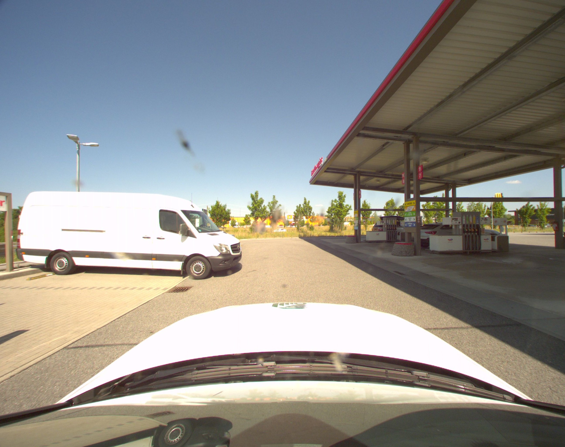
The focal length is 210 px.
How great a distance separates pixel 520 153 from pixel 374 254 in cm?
919

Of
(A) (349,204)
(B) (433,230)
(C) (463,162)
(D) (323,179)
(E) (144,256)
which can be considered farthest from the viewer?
(A) (349,204)

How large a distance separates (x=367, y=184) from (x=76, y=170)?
72.3 feet

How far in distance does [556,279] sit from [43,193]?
15001 mm

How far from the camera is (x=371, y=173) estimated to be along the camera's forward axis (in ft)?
55.9

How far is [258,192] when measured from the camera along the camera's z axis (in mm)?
31111

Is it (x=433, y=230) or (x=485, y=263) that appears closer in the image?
(x=485, y=263)

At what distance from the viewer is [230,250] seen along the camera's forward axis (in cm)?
664

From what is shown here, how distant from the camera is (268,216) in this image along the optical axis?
34.5m

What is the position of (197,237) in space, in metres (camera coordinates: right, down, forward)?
(-2.66, 0.44, 6.29)

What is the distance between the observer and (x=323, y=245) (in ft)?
50.5

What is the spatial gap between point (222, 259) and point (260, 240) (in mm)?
17345

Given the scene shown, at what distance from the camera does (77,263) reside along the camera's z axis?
21.5 ft

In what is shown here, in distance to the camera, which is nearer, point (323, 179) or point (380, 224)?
point (380, 224)

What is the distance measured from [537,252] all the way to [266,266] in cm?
1246

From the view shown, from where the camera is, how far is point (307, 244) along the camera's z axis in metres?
16.5

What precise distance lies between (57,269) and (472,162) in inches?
833

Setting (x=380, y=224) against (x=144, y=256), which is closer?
(x=144, y=256)

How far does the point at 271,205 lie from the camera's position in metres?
34.4

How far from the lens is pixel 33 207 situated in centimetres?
673

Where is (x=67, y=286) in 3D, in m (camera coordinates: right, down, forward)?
(-5.67, 1.64, 5.47)

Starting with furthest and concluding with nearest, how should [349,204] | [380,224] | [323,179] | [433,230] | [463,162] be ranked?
[349,204] > [323,179] > [380,224] > [463,162] > [433,230]

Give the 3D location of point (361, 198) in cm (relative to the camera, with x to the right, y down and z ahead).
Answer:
(588, -186, 1665)
